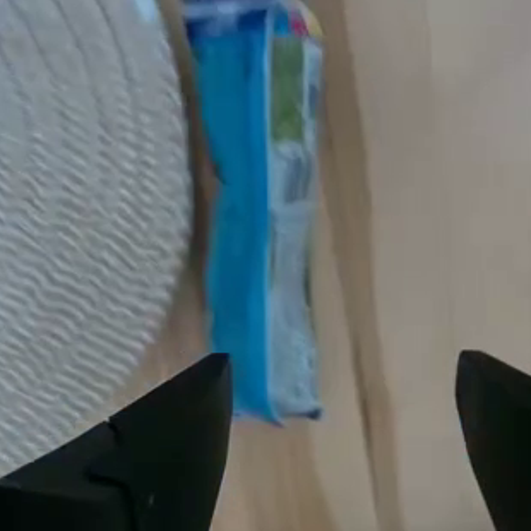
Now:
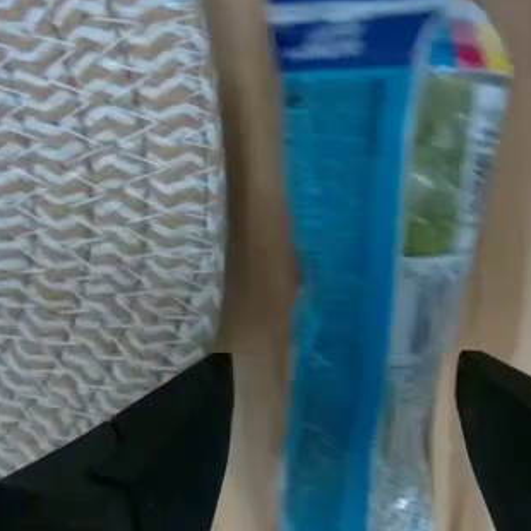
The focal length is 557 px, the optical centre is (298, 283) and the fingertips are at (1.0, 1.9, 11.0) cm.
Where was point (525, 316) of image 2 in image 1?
[369, 183]
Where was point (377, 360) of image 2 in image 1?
[264, 212]
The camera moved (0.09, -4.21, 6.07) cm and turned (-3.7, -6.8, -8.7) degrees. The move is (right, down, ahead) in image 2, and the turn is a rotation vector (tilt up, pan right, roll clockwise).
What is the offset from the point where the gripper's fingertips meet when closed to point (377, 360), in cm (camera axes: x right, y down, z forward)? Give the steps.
In image 1: (264, 212)
Lens distortion: small
Corrected for the turn = (264, 212) rotated by (3.7, 6.8, 8.7) degrees = (344, 176)
Parallax in y = 176 - 360 = -184 px
Pixels from centre = 176 - 283 = -107 px
Depth = (focal length * move down - pixels from centre * move ahead) / parallax = (557 * (-4.21) - (-107) * 6.07) / (-184) = (-2344.97 - (-649.49)) / (-184) = -1695.48 / (-184) = 9.2 cm
Right of the camera = (x - centre x) * depth / focal length = (377 - 298) * 9.2 / 557 = 1.3 cm
Down from the camera = (y - centre y) * depth / focal length = (360 - 283) * 9.2 / 557 = 1.3 cm
From the fingertips = (right, down, depth) - fingertips = (1.3, 1.3, 9.2) - (1.0, 1.9, 11.0) = (0.3, -0.6, -1.8) cm
Between the fingers? maybe
